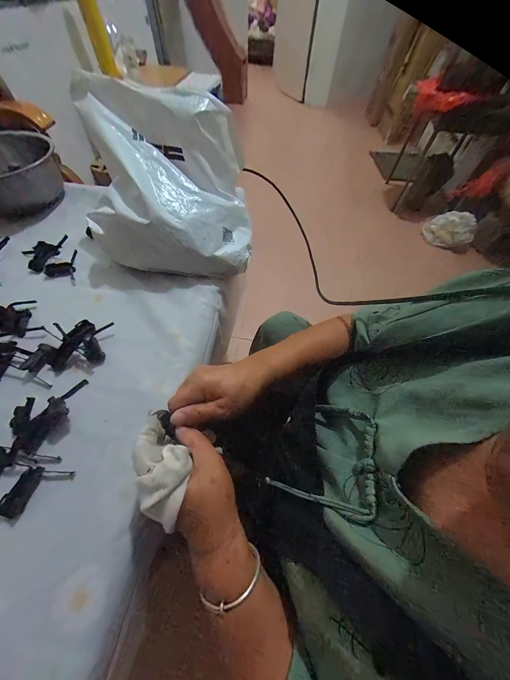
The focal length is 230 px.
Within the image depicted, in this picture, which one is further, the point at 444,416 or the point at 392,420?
the point at 392,420

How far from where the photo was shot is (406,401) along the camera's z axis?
202 mm

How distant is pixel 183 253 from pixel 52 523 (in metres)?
0.40

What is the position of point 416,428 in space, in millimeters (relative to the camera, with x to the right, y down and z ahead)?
(129, 71, 183)

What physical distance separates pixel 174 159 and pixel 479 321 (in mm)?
510

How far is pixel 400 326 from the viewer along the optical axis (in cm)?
24.2

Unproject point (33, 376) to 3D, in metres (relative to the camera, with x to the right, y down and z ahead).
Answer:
(-0.321, 0.053, 0.330)

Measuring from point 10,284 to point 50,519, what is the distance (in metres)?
0.41

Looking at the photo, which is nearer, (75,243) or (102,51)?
(75,243)

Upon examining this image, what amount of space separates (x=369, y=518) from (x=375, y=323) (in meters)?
0.20

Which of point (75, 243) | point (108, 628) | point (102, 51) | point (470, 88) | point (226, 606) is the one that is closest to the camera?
point (470, 88)

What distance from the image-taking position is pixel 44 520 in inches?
9.79

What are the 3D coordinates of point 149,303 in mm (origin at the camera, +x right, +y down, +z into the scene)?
(-187, -64, 404)

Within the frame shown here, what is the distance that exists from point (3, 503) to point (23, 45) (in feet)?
6.04

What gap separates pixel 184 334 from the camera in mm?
381

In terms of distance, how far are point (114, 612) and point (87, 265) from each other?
1.651ft

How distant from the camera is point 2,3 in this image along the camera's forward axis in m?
0.95

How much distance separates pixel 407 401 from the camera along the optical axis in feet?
0.66

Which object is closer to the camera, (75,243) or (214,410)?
(214,410)

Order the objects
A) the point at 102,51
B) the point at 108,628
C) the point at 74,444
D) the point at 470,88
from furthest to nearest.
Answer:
the point at 102,51
the point at 74,444
the point at 108,628
the point at 470,88

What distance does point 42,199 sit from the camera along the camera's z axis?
591mm

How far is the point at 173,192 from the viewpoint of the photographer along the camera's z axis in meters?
0.39

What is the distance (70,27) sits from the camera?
3.777ft
